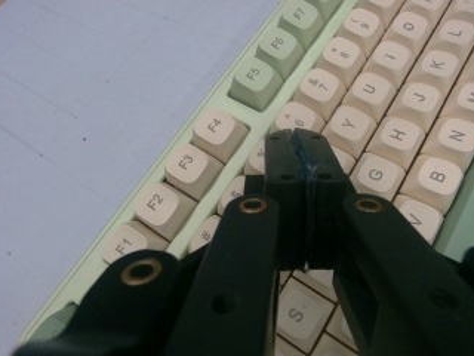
The green key seen at (256, 83) width? Round it. Tell me briefly. Answer: I'd estimate 0.02 metres.
Say the depth of the green key seen at (256, 83). Round it. Tell me briefly. Answer: It's roughly 0.14 metres from the lens.
How far from the keyboard seen at (437, 85) is the green key seen at (256, 83)? Round it. Tell me briefly. Answer: Around 0.07 metres, point to point.
Depth reading at the keyboard? Round it. Tell me briefly. Answer: The camera is 0.13 metres from the keyboard.
